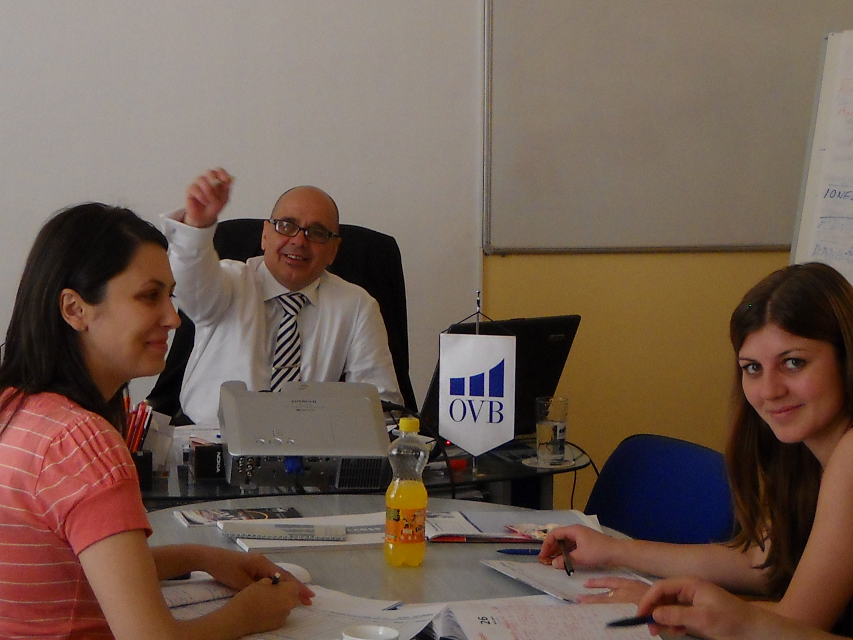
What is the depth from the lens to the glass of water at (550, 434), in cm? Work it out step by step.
Edges: (552, 397), (552, 463)
Actual size parallel to the image plane ≈ 13.0 cm
Size in the image = 463 - 397 = 66 px
Focal length ≈ 1910 px
Distance = focal length × actual size / size in the image = 1910 × 13.0 / 66 = 376.2 cm
